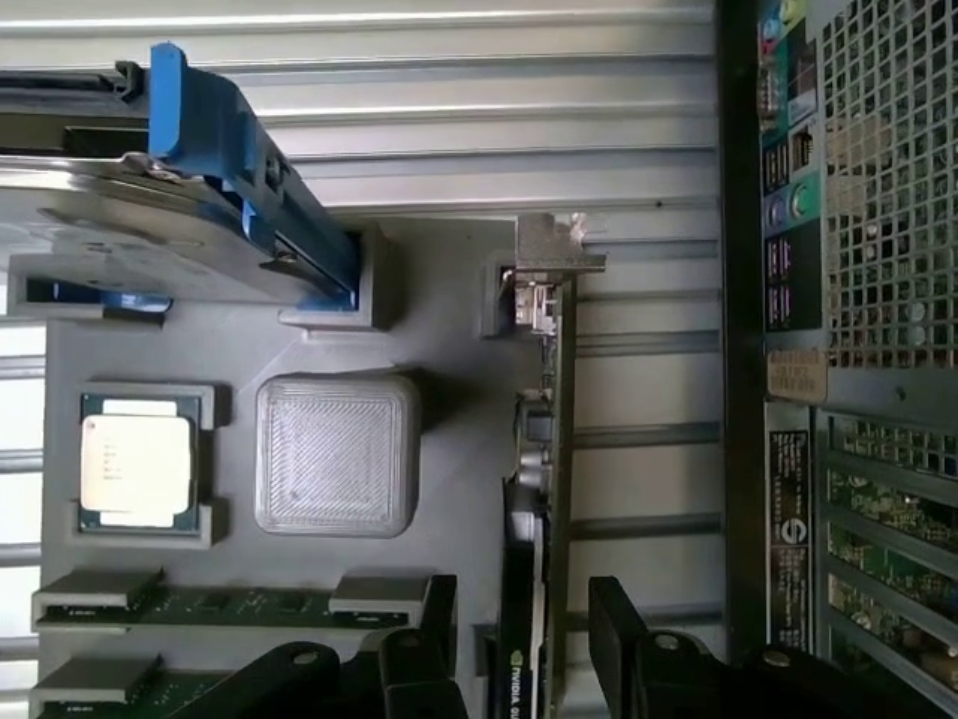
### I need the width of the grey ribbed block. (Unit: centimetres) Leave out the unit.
2.8

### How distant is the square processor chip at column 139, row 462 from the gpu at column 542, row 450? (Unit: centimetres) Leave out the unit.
15.9

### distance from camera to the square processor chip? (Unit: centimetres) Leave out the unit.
22.7

